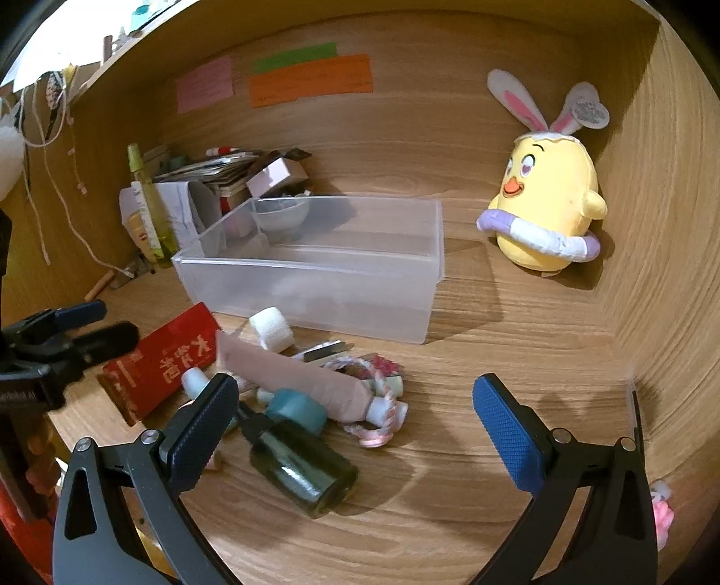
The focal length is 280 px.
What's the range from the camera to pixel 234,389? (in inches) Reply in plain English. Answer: Its depth is about 4.0 in.
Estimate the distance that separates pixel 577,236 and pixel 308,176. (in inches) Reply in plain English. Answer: Best guess: 15.7 in.
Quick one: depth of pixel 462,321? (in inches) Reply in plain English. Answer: It's roughly 9.8 in from the lens.
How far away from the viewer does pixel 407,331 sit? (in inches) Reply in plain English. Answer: Roughly 9.0 in.
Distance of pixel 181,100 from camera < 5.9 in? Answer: No
